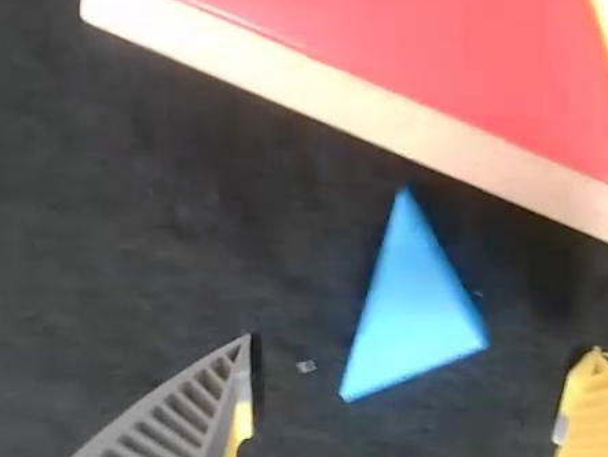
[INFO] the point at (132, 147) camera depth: 5.7 in
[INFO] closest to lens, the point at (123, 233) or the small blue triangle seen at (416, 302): the small blue triangle seen at (416, 302)
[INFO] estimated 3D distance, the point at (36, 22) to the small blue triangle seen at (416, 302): 4.1 in
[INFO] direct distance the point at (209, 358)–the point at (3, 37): 3.6 in
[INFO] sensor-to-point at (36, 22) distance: 5.6 in
